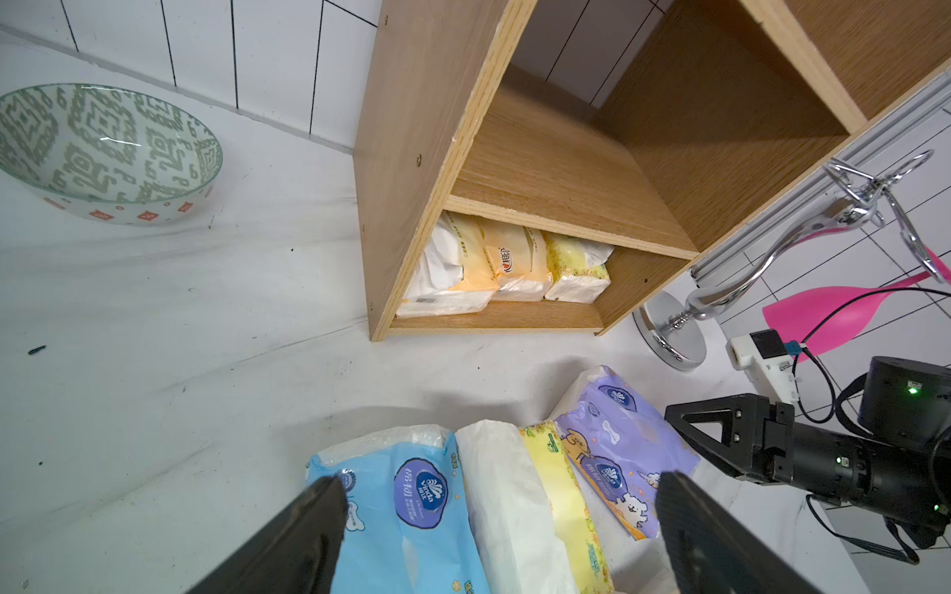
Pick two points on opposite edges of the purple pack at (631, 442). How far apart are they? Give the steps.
Actual size ≈ 9.2 cm
Edge pixels: (589, 481), (662, 416)
Size in pixels = √((662 − 589)² + (481 − 416)²) = 98 px
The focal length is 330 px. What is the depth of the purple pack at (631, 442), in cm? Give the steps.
Distance from the camera = focal length × actual size / size in pixels = 330 × 9.2 / 98 = 31.0 cm
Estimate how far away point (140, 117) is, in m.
0.27
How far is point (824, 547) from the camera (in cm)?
46.8
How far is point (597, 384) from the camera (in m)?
0.33
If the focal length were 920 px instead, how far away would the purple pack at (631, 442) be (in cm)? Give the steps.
Distance from the camera = focal length × actual size / size in pixels = 920 × 9.2 / 98 = 86.4 cm
